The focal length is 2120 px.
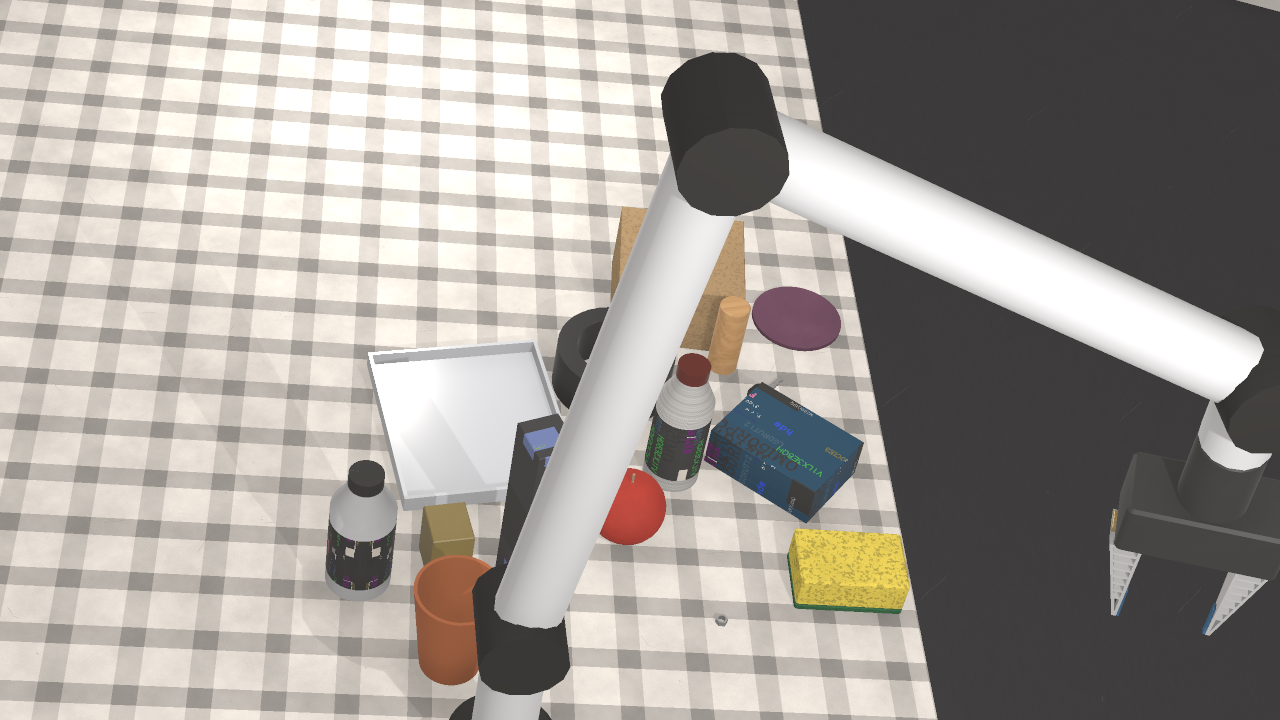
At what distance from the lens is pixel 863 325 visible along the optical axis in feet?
10.628

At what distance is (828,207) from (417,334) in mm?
835

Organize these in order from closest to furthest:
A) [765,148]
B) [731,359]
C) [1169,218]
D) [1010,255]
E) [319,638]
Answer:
[765,148] < [1010,255] < [319,638] < [731,359] < [1169,218]

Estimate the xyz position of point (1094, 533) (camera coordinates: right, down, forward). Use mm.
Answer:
(642, 245, 2993)

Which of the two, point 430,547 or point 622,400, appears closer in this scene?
point 622,400

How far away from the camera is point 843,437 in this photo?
1.979 meters

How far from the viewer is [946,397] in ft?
10.337

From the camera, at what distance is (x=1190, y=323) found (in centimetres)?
138.6

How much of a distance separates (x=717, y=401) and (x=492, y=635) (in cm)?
54.7

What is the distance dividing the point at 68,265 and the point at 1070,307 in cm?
108.6

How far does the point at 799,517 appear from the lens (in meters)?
1.953

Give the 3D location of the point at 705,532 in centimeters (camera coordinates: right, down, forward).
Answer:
(6.0, 15.7, 192.7)

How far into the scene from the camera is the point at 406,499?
6.171 feet

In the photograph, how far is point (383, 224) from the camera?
2.166 m

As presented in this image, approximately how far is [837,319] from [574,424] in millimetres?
767

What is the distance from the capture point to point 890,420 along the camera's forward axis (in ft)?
10.162
